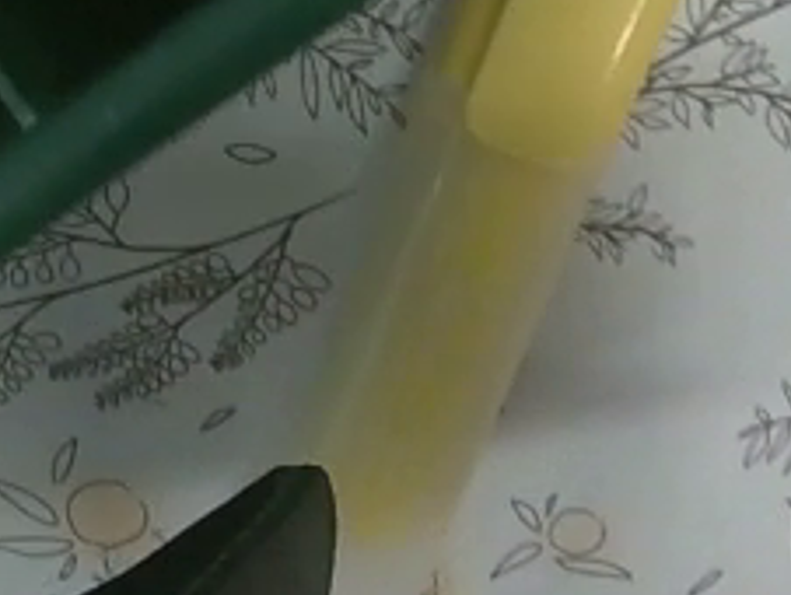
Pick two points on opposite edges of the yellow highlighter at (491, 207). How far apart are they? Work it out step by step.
True span ≈ 2.6 cm
Opposite edges: (378, 161), (572, 241)
Span in pixels = √((572 − 378)² + (241 − 161)²) = 210 px
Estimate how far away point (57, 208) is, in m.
0.086
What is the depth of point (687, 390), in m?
0.186
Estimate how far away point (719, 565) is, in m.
0.196
